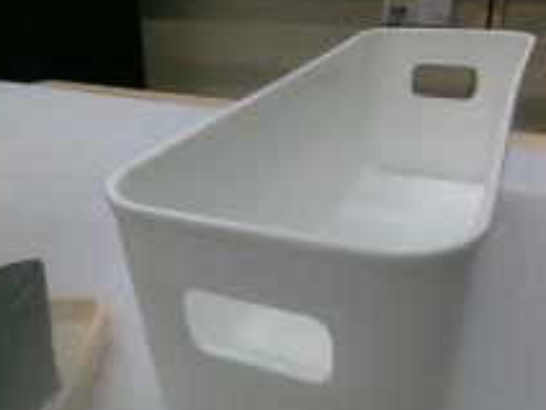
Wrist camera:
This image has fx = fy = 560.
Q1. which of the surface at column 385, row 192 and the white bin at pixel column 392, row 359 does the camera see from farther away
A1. The surface at column 385, row 192

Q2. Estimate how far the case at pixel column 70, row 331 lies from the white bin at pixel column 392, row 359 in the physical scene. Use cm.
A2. Around 16.9 centimeters

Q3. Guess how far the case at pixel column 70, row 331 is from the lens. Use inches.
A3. Around 9.7 inches

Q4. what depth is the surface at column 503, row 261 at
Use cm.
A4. Around 29.3 centimeters

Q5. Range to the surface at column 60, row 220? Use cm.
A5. Around 34.9 centimeters

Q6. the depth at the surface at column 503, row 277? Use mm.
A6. Around 281 millimeters

